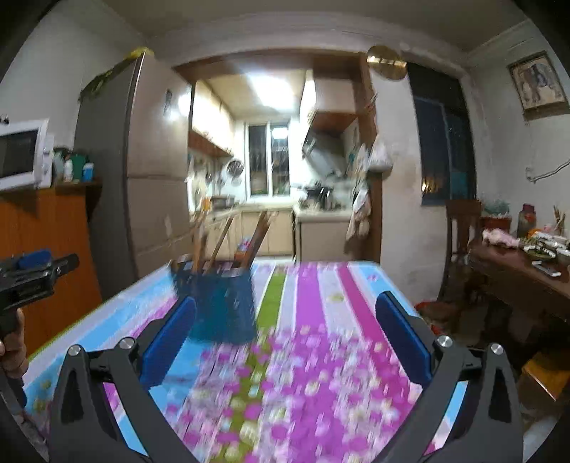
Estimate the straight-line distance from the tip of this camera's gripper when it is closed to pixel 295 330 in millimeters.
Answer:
292

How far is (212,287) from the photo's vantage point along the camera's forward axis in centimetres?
31.4

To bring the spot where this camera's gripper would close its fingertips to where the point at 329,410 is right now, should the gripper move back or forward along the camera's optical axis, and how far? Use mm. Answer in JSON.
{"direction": "forward", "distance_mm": 74}

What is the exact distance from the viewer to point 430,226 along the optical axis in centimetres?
146.7

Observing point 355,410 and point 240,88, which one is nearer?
point 355,410

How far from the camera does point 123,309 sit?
41.8cm

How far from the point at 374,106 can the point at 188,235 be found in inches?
62.49

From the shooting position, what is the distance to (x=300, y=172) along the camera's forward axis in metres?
3.578

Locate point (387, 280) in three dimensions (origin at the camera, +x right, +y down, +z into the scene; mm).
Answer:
(289, 129, 572)

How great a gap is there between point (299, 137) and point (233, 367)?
369.3 cm

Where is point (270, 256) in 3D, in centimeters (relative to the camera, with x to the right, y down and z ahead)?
(-24.6, 31.0, 330.6)

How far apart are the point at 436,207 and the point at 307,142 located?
1725 millimetres

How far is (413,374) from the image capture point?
0.064 meters

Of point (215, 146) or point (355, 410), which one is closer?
point (355, 410)

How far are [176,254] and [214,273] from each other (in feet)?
3.321

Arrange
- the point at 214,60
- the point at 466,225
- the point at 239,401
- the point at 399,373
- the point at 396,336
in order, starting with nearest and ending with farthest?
the point at 396,336 < the point at 239,401 < the point at 399,373 < the point at 214,60 < the point at 466,225

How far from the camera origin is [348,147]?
2031mm

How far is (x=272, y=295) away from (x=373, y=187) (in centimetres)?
124.7

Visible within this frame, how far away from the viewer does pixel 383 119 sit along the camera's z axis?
4.300 feet

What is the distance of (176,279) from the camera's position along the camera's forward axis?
321 mm

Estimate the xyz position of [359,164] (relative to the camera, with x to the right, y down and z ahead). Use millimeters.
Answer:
(549, -536, 1517)

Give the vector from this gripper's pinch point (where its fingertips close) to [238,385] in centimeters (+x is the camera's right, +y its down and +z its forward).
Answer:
(-6.9, 17.4, 12.1)

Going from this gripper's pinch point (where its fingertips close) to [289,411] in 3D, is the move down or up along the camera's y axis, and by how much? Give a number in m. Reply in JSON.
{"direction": "down", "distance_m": 0.181}

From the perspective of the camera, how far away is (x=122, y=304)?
438mm

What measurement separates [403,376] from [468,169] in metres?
2.189

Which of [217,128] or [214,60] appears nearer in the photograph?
[214,60]

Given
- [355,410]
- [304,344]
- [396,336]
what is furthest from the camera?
[304,344]
